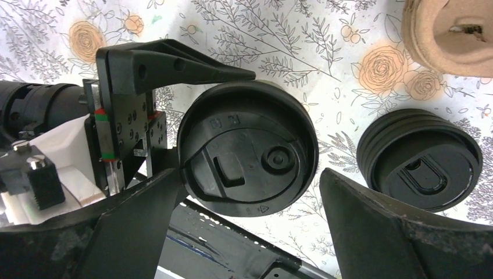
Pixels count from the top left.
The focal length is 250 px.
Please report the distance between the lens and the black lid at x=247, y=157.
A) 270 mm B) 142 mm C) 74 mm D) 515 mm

B

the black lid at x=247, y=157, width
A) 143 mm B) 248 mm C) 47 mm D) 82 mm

D

